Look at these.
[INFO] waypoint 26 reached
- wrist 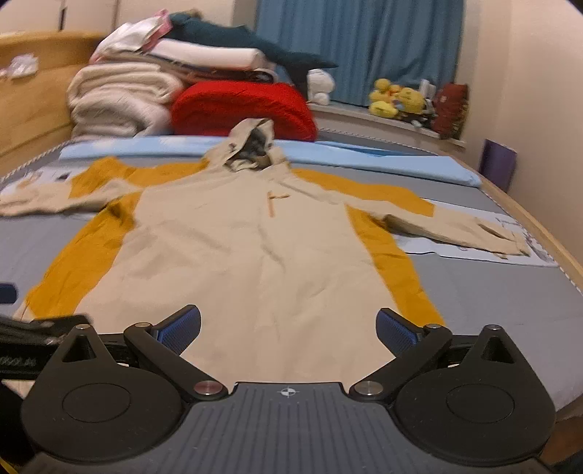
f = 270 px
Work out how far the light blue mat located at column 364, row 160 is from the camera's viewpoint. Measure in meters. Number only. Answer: 0.970
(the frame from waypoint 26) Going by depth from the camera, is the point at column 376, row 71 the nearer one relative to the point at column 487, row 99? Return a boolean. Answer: false
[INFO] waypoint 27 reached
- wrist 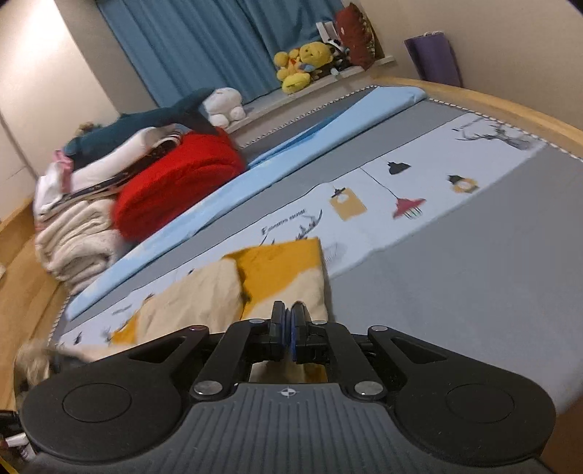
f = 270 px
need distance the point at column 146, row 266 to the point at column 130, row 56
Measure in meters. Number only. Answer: 1.753
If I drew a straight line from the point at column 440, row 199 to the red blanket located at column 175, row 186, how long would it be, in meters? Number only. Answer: 0.857
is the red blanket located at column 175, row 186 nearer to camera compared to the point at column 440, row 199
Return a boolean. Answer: false
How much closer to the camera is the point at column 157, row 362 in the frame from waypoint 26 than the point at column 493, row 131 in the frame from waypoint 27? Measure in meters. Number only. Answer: 0.463
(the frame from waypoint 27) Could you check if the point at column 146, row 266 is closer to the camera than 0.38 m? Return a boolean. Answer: false
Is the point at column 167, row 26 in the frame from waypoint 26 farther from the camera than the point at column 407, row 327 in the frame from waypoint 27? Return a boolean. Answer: true
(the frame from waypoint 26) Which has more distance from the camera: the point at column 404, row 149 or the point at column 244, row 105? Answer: point at column 404, row 149
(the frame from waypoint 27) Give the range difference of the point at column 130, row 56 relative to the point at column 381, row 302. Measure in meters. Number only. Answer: 1.068
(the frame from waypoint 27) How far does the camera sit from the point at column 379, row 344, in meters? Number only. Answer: 0.079
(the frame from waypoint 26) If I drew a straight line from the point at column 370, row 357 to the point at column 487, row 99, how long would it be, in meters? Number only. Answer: 1.734
